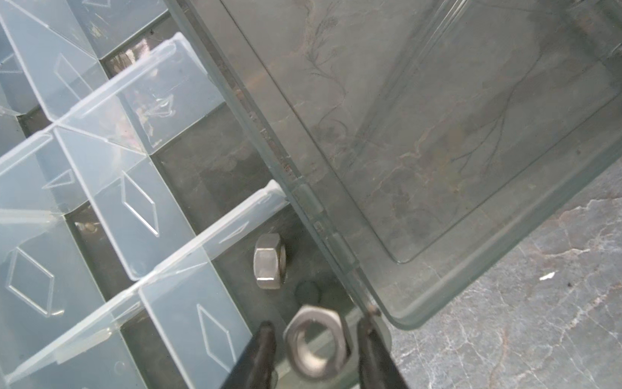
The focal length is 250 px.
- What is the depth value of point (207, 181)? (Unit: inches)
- Estimated at 6.1 in.
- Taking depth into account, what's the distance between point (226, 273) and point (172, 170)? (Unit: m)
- Straight line: 0.068 m.
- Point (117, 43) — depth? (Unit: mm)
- Roughly 166 mm from the viewpoint.
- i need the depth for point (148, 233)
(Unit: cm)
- 11.7 cm.
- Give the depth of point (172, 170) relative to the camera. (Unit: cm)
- It's 15.8 cm away.
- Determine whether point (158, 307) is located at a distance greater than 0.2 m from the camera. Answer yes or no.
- no
